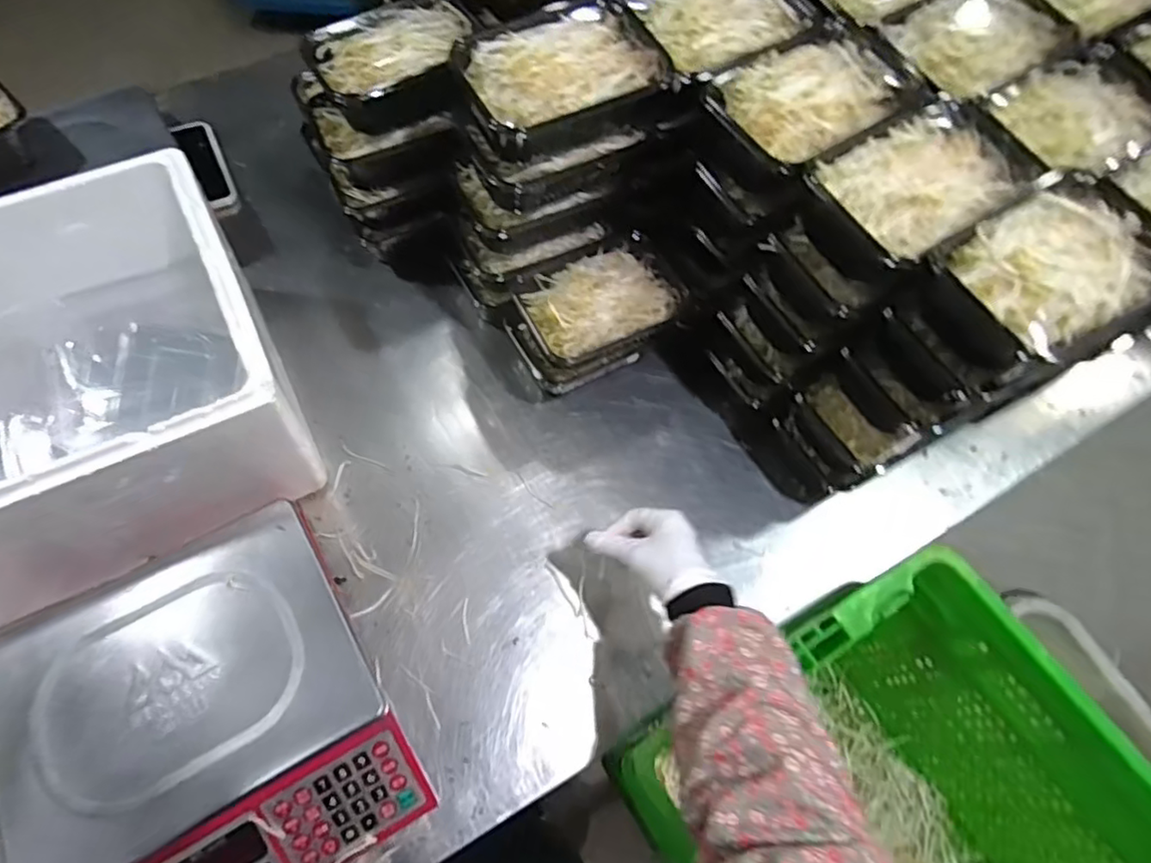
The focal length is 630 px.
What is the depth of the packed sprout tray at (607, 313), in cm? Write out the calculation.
Edges: (536, 337), (665, 278)
Real size ~ 16.2 cm
Apparent size = sqrt((665 - 536)**2 + (337 - 278)**2) = 142 px
Distance = focal length * real size / apparent size = 630 * 16.2 / 142 = 71.9 cm
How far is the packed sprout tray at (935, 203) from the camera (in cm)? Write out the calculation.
Edges: (823, 254), (1008, 136)
Real size ~ 19.4 cm
Apparent size = sqrt((1008 - 823)**2 + (254 - 136)**2) = 219 px
Distance = focal length * real size / apparent size = 630 * 19.4 / 219 = 55.8 cm
